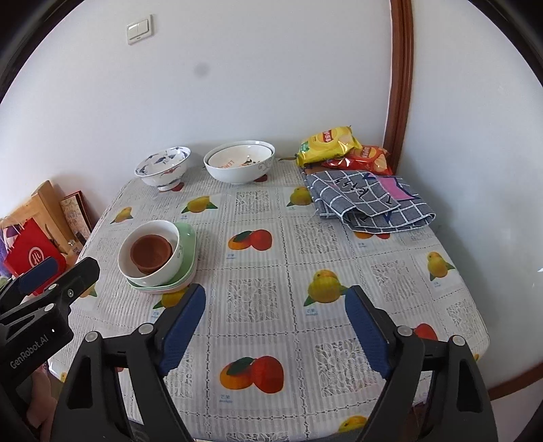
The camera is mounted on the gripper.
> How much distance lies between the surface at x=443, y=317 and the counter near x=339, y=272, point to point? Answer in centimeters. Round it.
~21 centimeters
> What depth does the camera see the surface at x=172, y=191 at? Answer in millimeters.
~539 millimeters
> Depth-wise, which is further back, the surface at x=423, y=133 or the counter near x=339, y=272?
the surface at x=423, y=133
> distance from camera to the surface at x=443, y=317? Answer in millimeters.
~248 millimeters
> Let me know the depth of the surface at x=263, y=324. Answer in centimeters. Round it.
~28 centimeters
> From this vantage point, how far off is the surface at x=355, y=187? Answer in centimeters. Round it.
~45 centimeters
